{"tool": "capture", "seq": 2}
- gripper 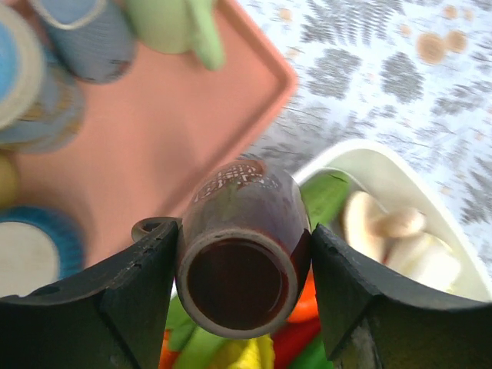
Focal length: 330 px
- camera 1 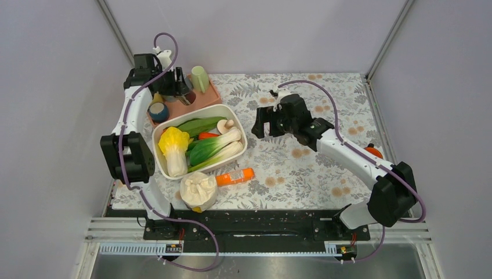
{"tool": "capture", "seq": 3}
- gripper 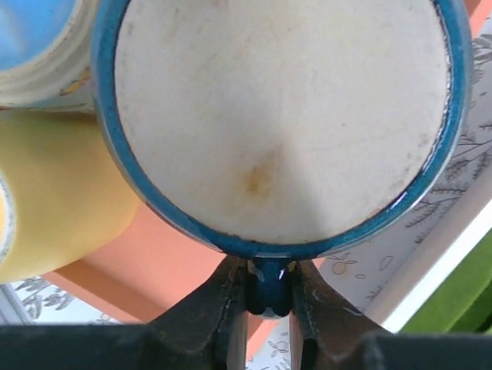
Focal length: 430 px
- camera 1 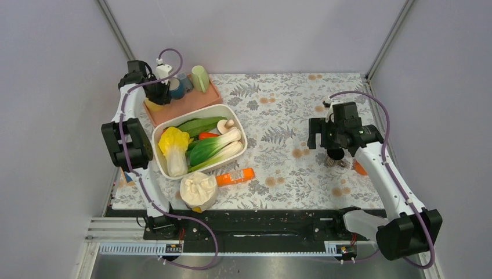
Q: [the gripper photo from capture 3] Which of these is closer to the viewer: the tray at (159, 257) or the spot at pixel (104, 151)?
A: the spot at pixel (104, 151)
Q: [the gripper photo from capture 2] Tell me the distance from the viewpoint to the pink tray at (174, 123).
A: 32.1 centimeters
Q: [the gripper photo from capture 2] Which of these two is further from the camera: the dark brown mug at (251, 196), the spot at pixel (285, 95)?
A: the spot at pixel (285, 95)
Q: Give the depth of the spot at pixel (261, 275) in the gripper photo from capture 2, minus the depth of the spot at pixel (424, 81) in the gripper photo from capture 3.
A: 2.8 centimeters
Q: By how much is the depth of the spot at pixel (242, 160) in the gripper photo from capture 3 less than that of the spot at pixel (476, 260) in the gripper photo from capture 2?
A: 23.2 centimeters
